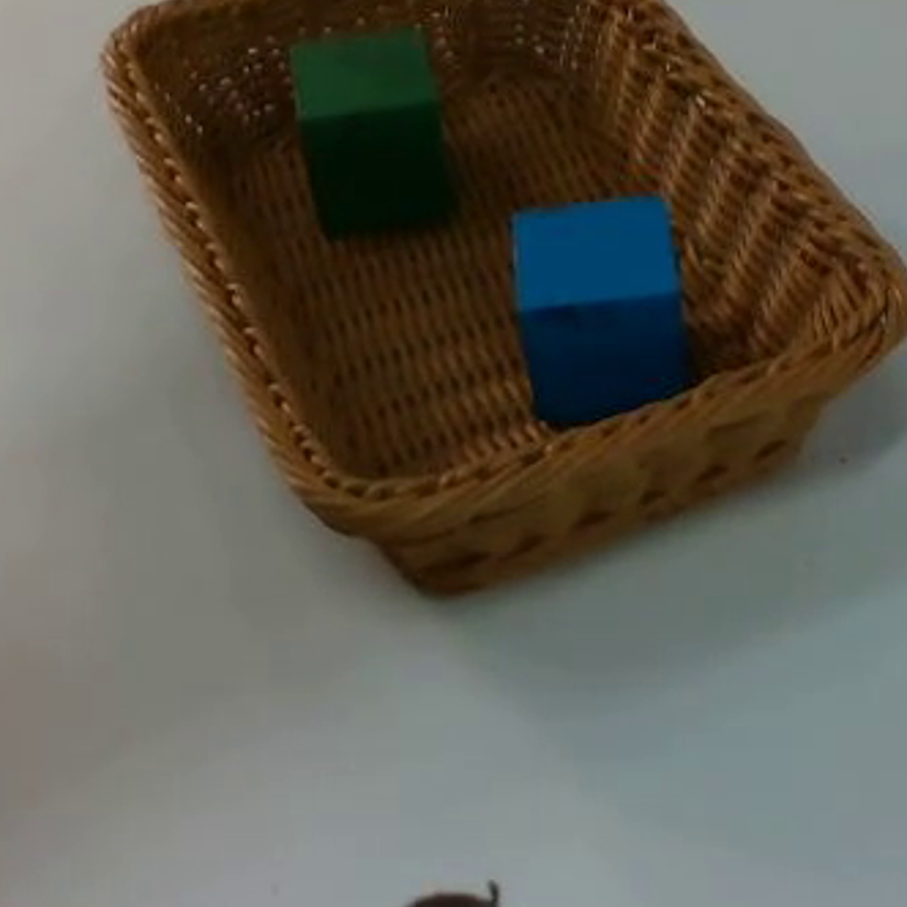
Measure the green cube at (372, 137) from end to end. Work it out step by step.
Actual span ≈ 6.8 cm
Opposite edges: (358, 37), (386, 228)
Span in the image = √((386 - 358)² + (228 - 37)²) = 193 px
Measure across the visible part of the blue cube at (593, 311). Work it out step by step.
Actual span ≈ 5.0 cm
Opposite edges: (517, 323), (679, 299)
Span in the image = √((679 - 517)² + (323 - 299)²) = 164 px
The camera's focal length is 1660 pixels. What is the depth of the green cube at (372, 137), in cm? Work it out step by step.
Distance from the camera = focal length · actual span / span in the image = 1660 · 6.8 / 193 = 58.5 cm
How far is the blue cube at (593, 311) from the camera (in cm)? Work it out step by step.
Distance from the camera = focal length · actual span / span in the image = 1660 · 5.0 / 164 = 50.6 cm
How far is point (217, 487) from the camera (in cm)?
54.3
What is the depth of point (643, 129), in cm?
60.6
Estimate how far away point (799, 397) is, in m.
0.471
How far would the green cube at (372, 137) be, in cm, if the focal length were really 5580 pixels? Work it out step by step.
Distance from the camera = focal length · actual span / span in the image = 5580 · 6.8 / 193 = 196.6 cm
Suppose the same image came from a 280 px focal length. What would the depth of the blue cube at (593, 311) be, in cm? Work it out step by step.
Distance from the camera = focal length · actual span / span in the image = 280 · 5.0 / 164 = 8.5 cm
